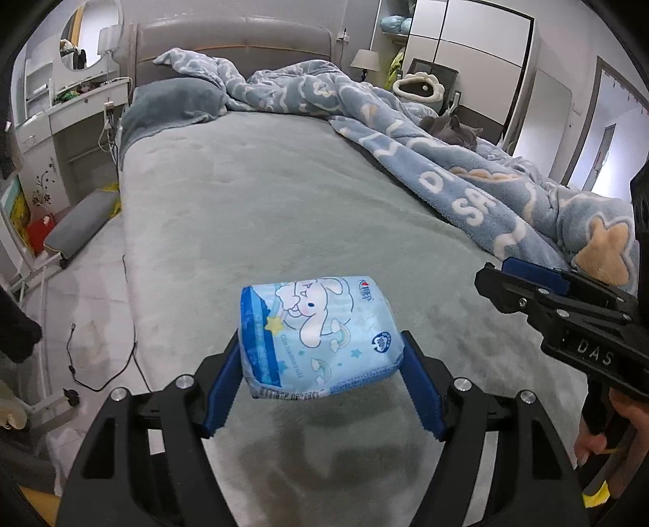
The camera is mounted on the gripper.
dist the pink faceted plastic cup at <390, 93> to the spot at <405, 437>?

not in view

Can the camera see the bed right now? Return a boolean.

true

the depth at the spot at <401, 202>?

roughly 14.5 inches

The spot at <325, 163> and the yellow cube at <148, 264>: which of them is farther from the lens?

not in the image

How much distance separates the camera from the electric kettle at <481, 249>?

electric kettle not found

